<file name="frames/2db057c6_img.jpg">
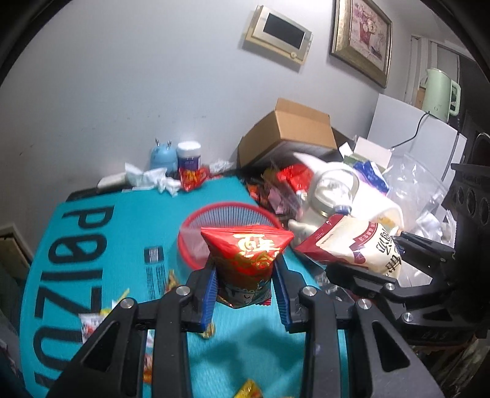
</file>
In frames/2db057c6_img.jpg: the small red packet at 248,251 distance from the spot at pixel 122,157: 56 cm
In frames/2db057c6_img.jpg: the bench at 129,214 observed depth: 39 cm
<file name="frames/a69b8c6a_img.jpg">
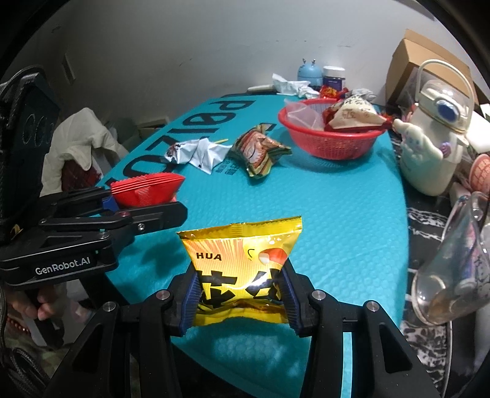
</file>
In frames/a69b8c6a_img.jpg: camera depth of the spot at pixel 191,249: 10 cm
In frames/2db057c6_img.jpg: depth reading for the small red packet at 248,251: 9 cm
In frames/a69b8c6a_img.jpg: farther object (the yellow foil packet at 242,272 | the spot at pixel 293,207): The spot at pixel 293,207
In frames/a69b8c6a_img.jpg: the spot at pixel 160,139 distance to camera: 45 cm
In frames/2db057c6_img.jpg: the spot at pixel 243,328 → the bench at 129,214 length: 35 cm
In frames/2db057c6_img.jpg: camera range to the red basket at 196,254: 27 cm
